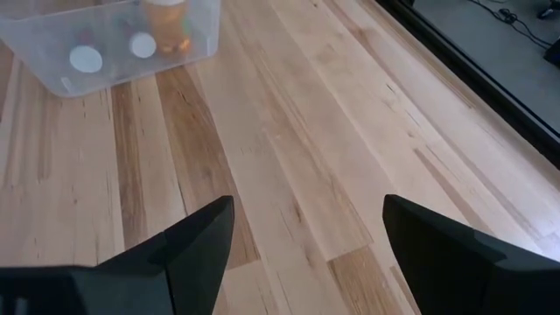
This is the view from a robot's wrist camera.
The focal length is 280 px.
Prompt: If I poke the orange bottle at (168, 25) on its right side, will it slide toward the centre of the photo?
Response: no

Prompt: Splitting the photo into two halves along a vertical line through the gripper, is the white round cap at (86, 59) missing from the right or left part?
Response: right

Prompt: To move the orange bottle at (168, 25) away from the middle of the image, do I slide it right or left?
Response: left

